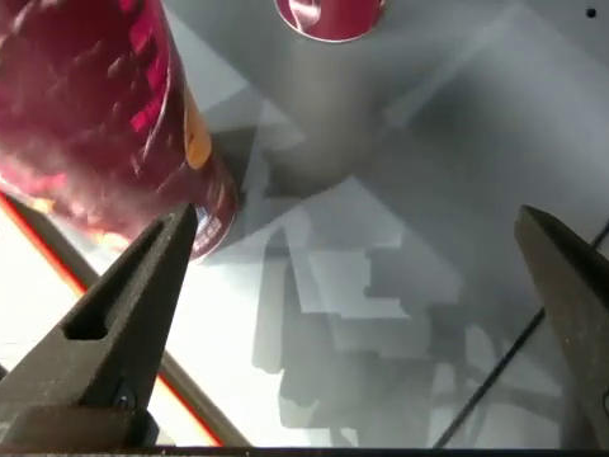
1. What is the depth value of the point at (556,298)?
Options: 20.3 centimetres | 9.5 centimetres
9.5 centimetres
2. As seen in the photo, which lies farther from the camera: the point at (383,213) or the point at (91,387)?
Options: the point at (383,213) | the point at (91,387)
the point at (383,213)
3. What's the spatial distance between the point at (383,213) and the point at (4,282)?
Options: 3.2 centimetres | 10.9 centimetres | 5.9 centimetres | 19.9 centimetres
19.9 centimetres
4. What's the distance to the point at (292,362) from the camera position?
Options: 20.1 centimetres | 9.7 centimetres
20.1 centimetres
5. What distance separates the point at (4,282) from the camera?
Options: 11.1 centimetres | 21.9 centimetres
21.9 centimetres
